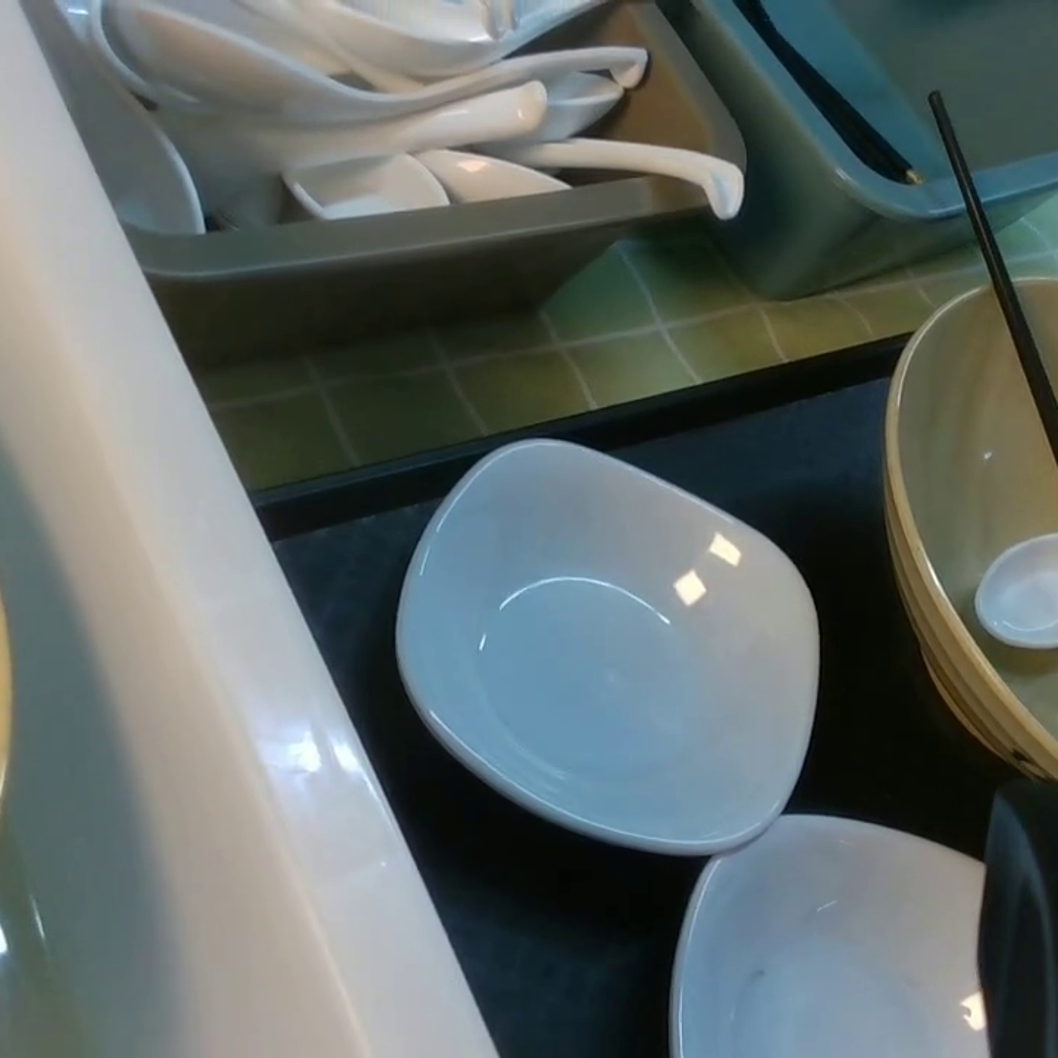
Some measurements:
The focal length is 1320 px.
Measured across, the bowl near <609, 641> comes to 12.9 cm.
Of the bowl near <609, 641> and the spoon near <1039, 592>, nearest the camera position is the bowl.
